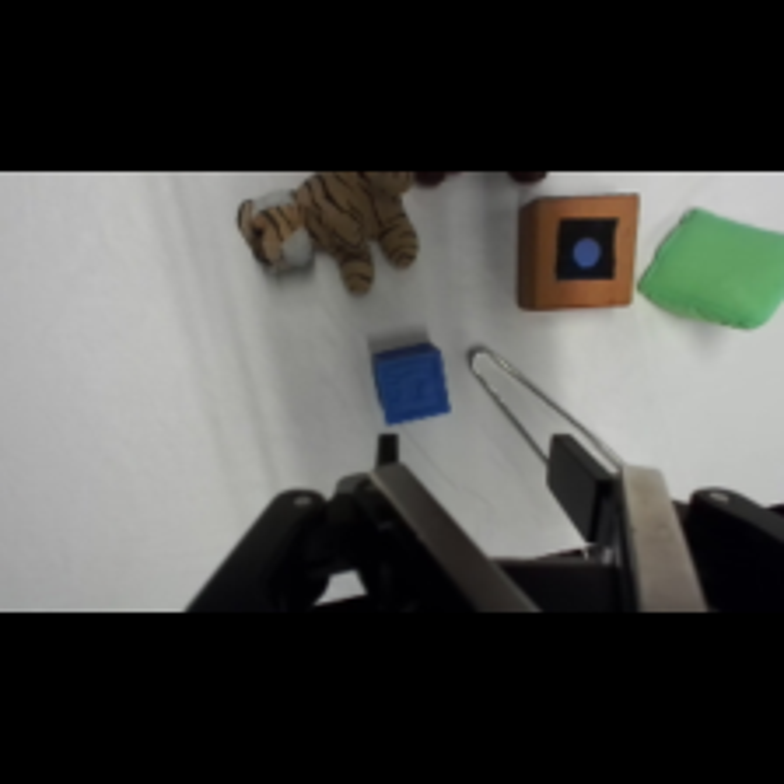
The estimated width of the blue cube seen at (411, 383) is 56 mm.
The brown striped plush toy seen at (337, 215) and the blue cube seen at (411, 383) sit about 141 mm from each other.
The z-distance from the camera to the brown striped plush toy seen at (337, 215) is 309 mm.
